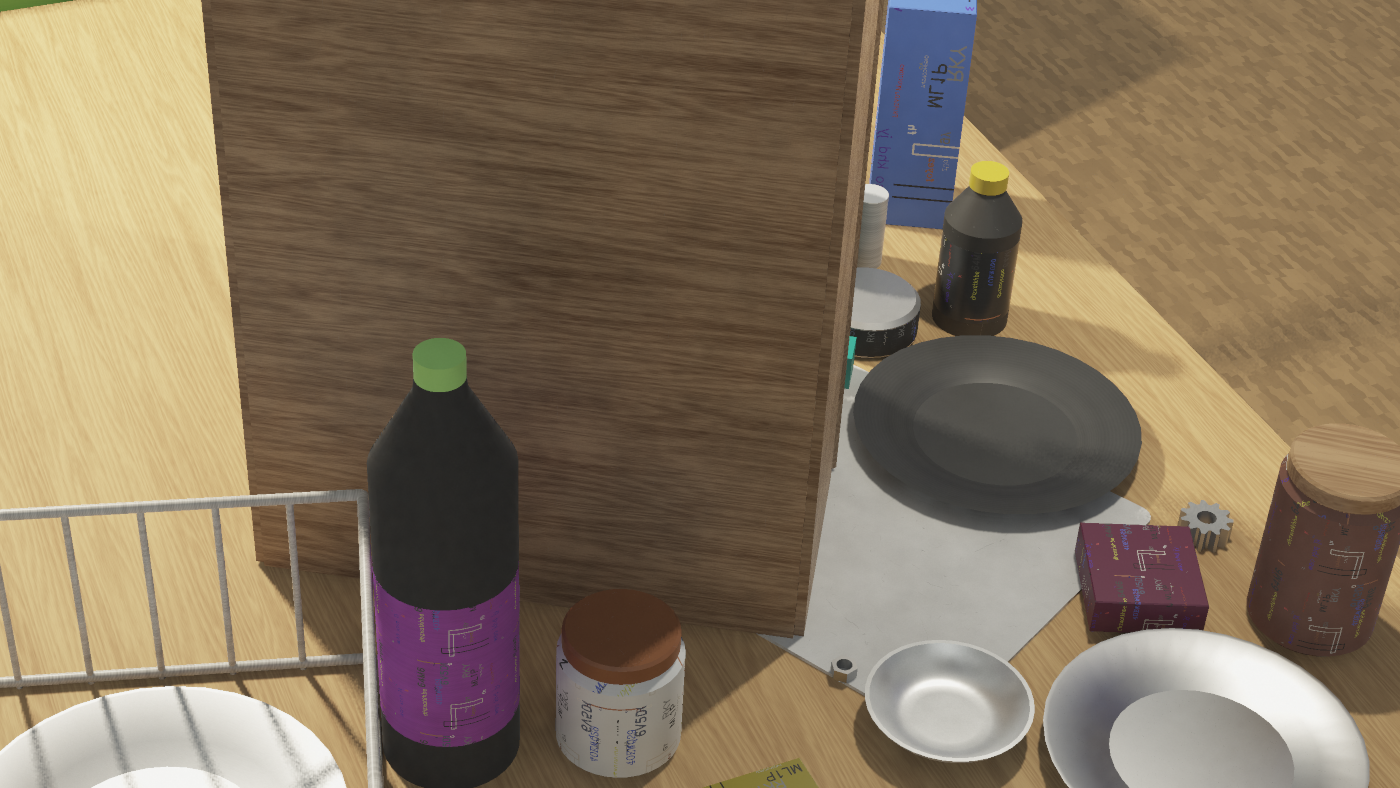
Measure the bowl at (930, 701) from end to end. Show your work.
True size ≈ 10.9 cm
Opposite edges: (866, 701), (1033, 701)
Size in pixels = 1033 − 866 = 167 px
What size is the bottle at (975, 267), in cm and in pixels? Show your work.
True size ≈ 14.4 cm
Opposite edges: (967, 334), (990, 161)
Size in pixels = √((990 − 967)² + (334 − 161)²) = 175 px
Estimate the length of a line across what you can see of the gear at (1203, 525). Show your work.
True size ≈ 3.7 cm
Opposite edges: (1178, 520), (1230, 532)
Size in pixels = √((1230 − 1178)² + (532 − 520)²) = 53 px
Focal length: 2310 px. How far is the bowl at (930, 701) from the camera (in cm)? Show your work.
Distance from the camera = focal length × true size ÷ size in pixels = 2310 × 10.9 ÷ 167 = 150.8 cm
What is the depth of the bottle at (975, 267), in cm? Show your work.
Distance from the camera = focal length × true size ÷ size in pixels = 2310 × 14.4 ÷ 175 = 190.1 cm
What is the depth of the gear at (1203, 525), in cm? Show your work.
Distance from the camera = focal length × true size ÷ size in pixels = 2310 × 3.7 ÷ 53 = 161.3 cm
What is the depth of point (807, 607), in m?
1.580
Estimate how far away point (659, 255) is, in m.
1.403
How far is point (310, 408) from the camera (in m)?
1.519
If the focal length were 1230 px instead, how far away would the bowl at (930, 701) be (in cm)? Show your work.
Distance from the camera = focal length × true size ÷ size in pixels = 1230 × 10.9 ÷ 167 = 80.3 cm
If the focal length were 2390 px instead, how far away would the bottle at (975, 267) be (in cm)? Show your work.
Distance from the camera = focal length × true size ÷ size in pixels = 2390 × 14.4 ÷ 175 = 196.7 cm
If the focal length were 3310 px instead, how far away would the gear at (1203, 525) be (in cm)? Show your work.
Distance from the camera = focal length × true size ÷ size in pixels = 3310 × 3.7 ÷ 53 = 231.1 cm
